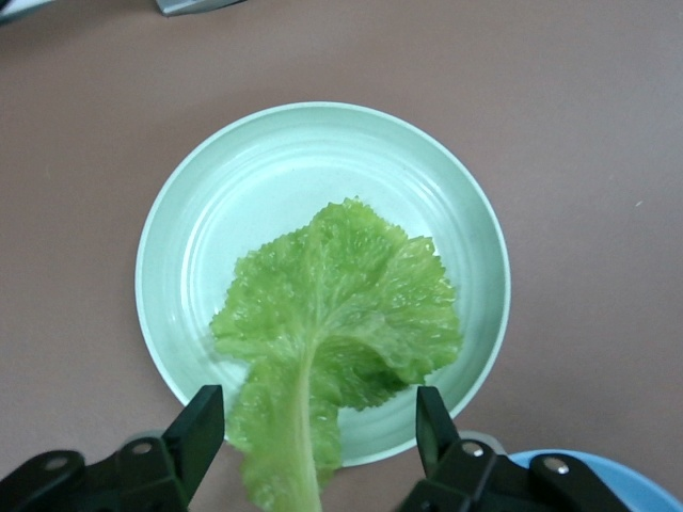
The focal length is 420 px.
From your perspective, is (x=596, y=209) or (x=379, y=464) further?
(x=596, y=209)

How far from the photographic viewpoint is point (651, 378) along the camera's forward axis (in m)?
0.245

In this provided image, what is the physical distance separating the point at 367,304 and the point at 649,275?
19.2 centimetres

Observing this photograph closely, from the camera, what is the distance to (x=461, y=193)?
237 mm

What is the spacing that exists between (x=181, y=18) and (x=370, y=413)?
0.935 feet

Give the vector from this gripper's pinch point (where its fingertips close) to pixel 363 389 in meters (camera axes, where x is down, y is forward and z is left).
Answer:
(0.005, 0.049, -0.020)

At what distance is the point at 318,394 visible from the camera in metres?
0.199

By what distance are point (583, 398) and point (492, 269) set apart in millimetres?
95

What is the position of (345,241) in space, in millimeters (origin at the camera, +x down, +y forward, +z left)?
(-10, 227, 0)

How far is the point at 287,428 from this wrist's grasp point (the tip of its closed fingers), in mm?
25

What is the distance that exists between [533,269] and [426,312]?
8.8 centimetres

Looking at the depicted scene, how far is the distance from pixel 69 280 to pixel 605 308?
31.6cm

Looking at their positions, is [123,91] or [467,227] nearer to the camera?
[467,227]

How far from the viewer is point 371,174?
0.832ft

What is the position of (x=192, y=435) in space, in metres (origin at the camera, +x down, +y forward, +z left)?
(0.053, 0.125, 0.046)

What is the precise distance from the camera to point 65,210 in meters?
0.238

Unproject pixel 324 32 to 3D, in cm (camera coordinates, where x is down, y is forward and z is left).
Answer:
(-16.2, 29.2, 1.4)

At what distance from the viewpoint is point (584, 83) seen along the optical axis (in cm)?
30.3

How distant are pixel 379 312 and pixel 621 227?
7.21 inches

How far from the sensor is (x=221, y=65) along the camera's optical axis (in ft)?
0.905

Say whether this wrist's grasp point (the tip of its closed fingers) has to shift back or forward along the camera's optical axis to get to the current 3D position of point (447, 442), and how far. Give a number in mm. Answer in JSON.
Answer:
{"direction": "back", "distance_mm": 49}

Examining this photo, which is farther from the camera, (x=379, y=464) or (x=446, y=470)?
(x=379, y=464)

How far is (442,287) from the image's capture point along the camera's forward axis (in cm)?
22.4

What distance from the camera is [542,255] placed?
0.261m

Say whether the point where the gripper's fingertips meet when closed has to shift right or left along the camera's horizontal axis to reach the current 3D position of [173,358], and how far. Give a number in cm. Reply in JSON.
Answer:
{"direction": "left", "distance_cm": 7.3}

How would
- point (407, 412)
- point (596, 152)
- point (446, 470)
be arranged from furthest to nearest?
point (596, 152) → point (407, 412) → point (446, 470)

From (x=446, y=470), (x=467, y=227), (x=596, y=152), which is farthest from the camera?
(x=596, y=152)
